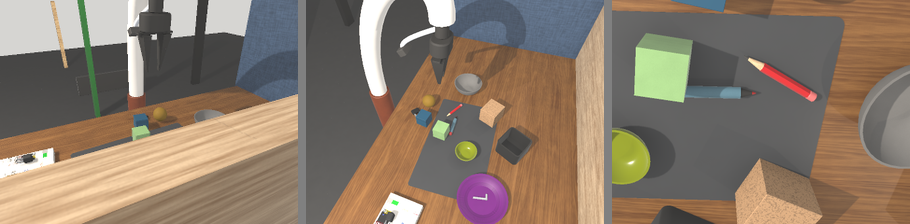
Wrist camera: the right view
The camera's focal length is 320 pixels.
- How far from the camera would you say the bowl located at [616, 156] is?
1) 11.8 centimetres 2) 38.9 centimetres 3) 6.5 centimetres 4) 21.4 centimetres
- 2
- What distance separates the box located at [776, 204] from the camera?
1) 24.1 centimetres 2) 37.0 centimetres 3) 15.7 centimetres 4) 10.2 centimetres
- 2
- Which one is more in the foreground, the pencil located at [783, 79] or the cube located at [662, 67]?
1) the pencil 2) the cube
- 2
